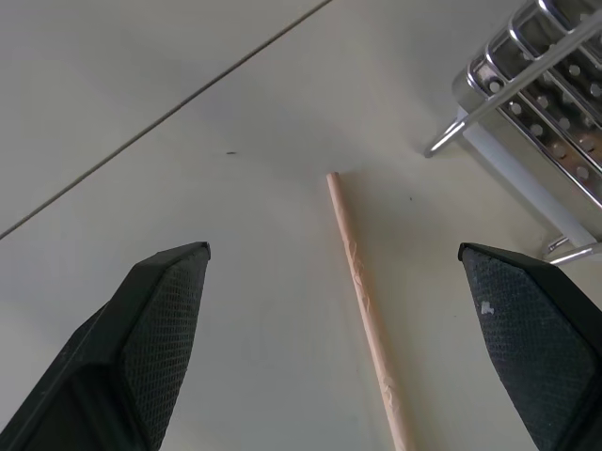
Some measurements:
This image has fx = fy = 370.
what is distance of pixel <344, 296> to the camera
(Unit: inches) 5.1 in.
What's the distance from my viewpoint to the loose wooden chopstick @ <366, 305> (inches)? 5.1 in.
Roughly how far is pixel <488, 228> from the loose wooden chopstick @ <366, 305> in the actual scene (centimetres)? 5.3 cm.
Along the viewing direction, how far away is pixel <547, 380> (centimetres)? 6.8 cm.
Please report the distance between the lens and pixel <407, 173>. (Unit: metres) 0.140 m.
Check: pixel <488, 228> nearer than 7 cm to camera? No.
